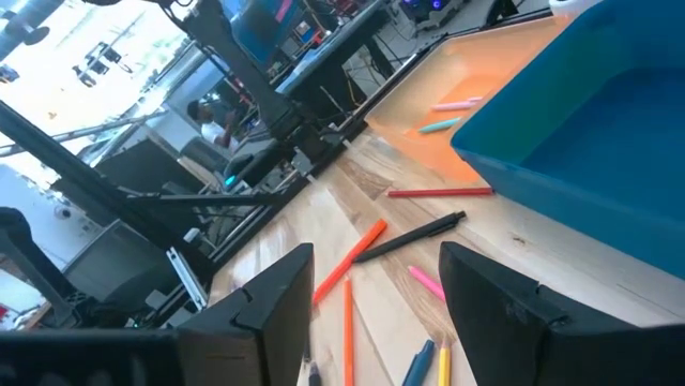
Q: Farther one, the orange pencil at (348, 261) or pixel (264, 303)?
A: It would be the orange pencil at (348, 261).
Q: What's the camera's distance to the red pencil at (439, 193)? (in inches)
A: 15.5 inches, roughly.
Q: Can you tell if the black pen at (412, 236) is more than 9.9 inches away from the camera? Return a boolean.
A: True
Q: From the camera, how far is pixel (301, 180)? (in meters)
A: Its depth is about 0.774 meters.
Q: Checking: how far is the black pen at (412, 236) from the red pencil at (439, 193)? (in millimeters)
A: I get 63 millimeters.
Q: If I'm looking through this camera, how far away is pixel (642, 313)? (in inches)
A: I'd say 7.3 inches.
